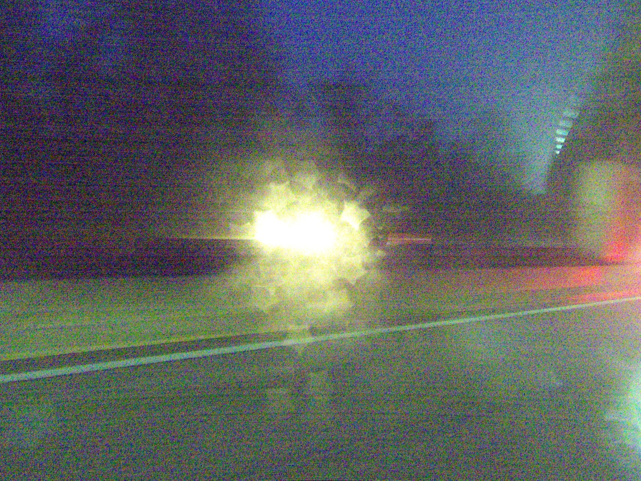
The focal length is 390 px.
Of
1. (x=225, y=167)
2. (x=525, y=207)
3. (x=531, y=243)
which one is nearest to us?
(x=531, y=243)

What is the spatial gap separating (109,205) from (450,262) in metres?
33.3

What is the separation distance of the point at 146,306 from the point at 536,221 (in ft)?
175

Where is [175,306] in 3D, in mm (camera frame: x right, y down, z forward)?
(-2195, 963, 6008)

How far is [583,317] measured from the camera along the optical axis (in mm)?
7630

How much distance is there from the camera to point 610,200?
14461 mm

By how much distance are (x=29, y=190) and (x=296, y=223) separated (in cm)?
2275

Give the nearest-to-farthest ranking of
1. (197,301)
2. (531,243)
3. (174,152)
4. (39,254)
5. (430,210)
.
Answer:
(197,301) < (39,254) < (531,243) < (430,210) < (174,152)

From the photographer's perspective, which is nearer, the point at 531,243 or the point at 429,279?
the point at 429,279

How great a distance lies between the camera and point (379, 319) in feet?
25.1

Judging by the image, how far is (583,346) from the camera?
5.57 m

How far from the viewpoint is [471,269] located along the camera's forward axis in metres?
9.63

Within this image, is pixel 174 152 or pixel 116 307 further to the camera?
pixel 174 152

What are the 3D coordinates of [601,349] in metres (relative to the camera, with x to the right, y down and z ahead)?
(4.00, 1.49, 5.53)

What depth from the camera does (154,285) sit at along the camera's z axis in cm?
591

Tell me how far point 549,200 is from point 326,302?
42.2 meters

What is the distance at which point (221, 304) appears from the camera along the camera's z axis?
20.9ft

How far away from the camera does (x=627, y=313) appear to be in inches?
326

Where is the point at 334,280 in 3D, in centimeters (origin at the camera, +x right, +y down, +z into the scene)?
(27, 73, 752)

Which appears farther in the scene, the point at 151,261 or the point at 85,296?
the point at 151,261

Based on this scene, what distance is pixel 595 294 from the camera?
441 inches

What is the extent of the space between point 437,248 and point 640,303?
5.18 m

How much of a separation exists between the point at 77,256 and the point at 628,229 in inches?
747
